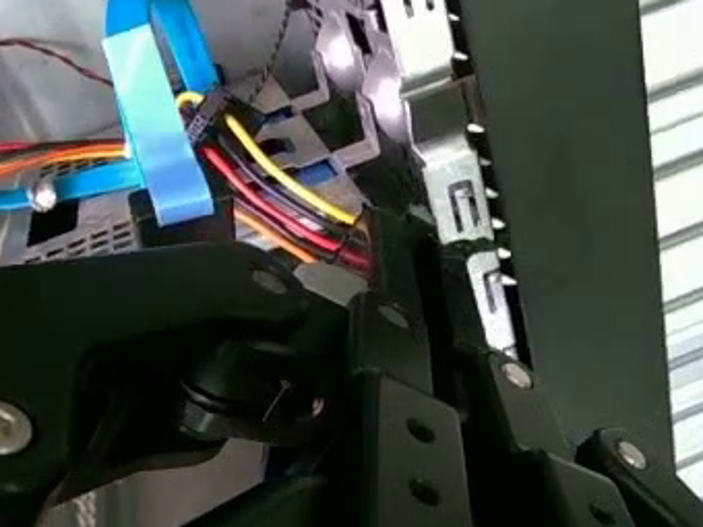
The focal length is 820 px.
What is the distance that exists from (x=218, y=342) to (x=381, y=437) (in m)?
0.03

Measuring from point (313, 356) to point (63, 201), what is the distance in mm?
157

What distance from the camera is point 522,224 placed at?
0.580 feet

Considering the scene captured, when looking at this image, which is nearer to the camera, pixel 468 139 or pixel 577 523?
pixel 577 523

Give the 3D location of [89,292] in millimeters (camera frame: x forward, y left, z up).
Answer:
(95, 30, -3)

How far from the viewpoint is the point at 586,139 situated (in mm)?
171

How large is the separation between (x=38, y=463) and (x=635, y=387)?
6.68 inches

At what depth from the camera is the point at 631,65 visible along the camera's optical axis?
6.56 inches

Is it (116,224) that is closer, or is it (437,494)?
(437,494)

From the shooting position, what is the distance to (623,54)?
0.543 ft

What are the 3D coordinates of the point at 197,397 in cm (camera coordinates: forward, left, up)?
(10.9, 2.1, -1.8)

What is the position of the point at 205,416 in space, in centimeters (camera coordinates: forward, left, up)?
(11.0, 2.0, -2.1)

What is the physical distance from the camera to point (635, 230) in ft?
0.61

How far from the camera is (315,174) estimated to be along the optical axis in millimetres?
223

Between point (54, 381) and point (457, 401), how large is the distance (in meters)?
0.06

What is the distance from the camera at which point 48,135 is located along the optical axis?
0.31 m

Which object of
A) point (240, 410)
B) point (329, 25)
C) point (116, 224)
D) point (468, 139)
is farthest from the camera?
point (329, 25)

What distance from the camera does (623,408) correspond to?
20.8cm

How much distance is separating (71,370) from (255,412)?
0.118ft

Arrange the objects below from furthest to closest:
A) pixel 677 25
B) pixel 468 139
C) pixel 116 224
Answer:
pixel 677 25 > pixel 116 224 > pixel 468 139

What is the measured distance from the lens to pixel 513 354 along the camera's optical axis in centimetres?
19.8

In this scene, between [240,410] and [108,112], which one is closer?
[240,410]

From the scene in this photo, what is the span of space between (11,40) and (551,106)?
21.1 centimetres
